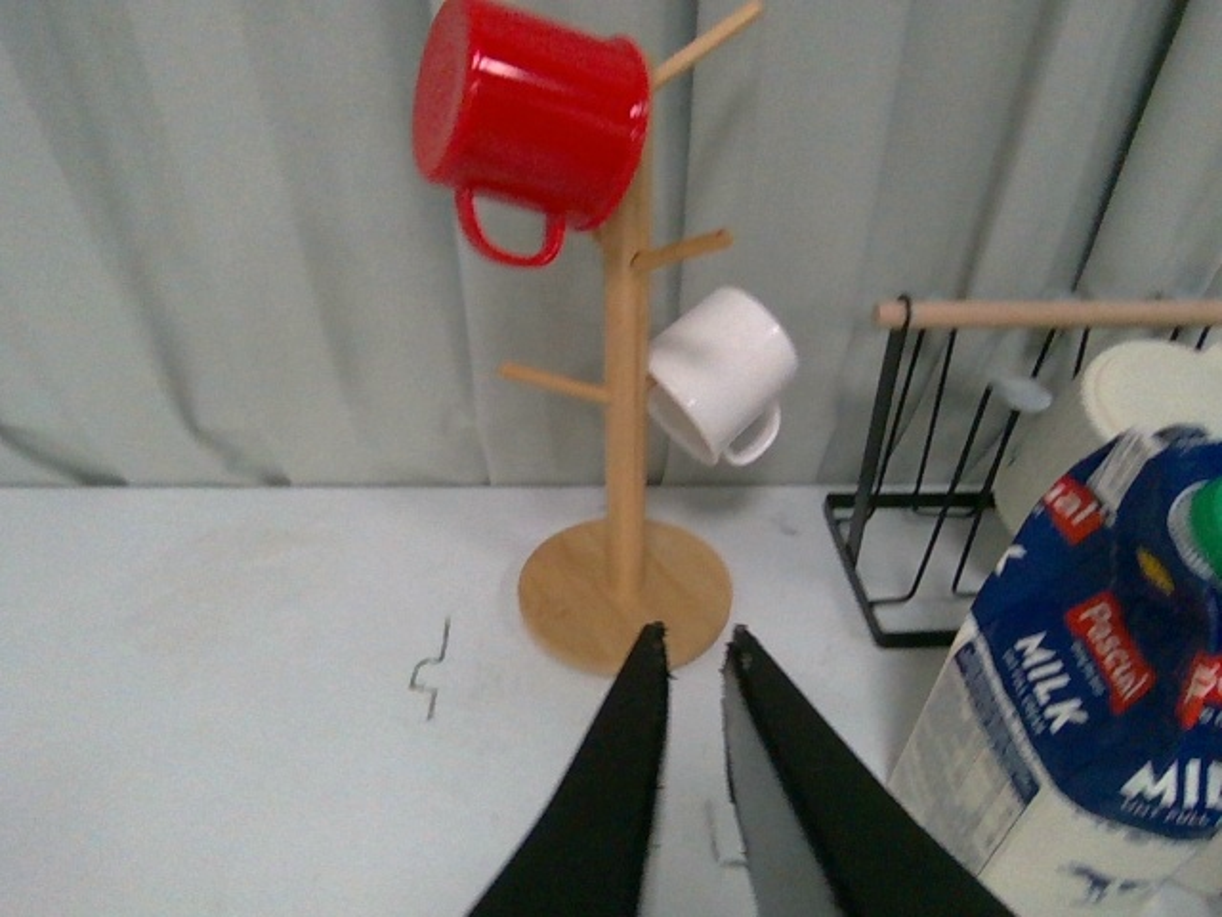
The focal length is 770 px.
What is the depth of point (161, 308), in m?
0.45
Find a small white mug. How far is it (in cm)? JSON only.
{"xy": [722, 363], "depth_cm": 36.6}
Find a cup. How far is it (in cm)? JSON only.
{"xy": [531, 106], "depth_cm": 25.6}
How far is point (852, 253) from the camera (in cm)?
42.8
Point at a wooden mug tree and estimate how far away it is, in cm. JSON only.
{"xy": [625, 572], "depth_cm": 42.9}
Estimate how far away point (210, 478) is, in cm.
54.1
